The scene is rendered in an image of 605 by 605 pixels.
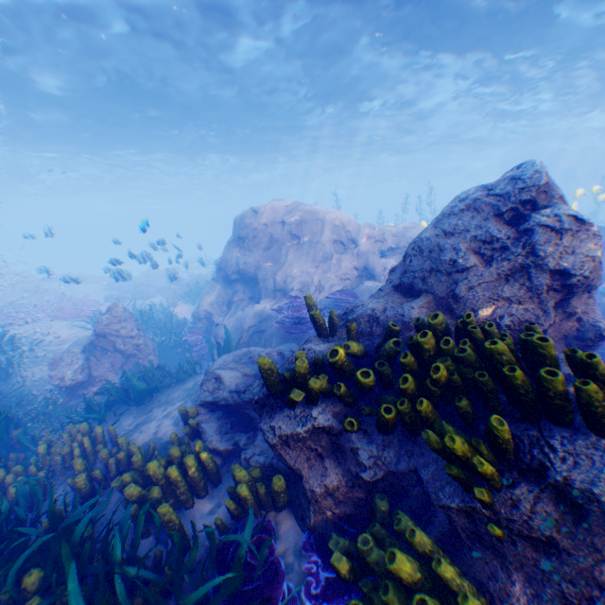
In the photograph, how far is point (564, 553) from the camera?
6.90ft

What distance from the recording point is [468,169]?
4525 cm

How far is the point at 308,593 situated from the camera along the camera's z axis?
2799 millimetres

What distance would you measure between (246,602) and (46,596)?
179 cm

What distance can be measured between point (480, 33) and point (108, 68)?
17.9m

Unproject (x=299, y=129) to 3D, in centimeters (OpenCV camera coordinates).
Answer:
(-27, -1420, 2477)

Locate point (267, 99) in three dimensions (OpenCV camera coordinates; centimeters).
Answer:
(-226, -1293, 1930)

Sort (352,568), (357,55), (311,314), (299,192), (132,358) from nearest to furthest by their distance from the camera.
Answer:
(352,568)
(311,314)
(132,358)
(357,55)
(299,192)

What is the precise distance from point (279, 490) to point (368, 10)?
1655cm

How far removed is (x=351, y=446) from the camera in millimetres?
3090

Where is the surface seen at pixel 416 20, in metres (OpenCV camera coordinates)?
(4.81, -11.92, 12.78)

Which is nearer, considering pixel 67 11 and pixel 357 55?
pixel 67 11

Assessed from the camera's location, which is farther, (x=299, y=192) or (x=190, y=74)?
(x=299, y=192)

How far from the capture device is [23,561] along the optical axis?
272 cm

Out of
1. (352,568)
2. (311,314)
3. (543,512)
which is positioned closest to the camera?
(543,512)

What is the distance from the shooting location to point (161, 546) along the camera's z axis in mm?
3607

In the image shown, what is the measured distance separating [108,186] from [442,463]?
53790 millimetres

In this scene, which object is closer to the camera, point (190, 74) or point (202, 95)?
point (190, 74)

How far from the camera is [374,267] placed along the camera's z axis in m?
11.0

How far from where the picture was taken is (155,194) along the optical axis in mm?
52406

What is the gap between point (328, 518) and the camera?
327 centimetres

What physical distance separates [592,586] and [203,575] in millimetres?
3138

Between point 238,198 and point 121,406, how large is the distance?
202 ft
